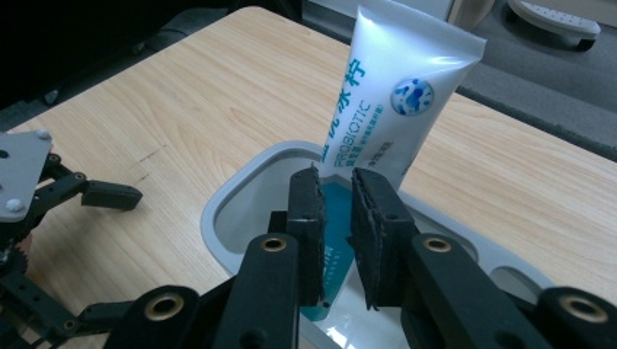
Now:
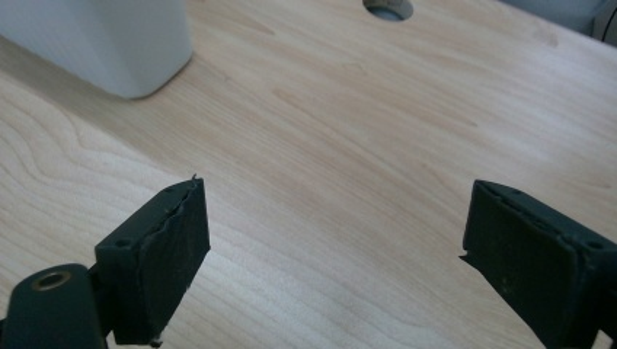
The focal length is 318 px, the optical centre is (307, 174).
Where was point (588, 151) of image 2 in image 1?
out of view
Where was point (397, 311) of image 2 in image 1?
out of view
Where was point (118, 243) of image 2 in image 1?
on the gripper
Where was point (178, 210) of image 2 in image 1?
on the gripper
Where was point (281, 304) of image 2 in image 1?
out of view
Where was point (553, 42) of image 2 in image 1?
out of view
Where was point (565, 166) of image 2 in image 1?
out of view
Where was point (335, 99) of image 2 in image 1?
out of view
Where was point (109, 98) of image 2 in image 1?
out of view
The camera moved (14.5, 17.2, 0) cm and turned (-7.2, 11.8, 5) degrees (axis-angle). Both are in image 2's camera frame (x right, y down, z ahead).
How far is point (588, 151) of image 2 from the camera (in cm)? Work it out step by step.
Match in image 1: out of view, so can't triangulate
Estimated depth ≈ 23.6 cm
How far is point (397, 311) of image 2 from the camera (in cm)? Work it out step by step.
Match in image 1: out of view, so can't triangulate
Estimated depth ≈ 16.5 cm
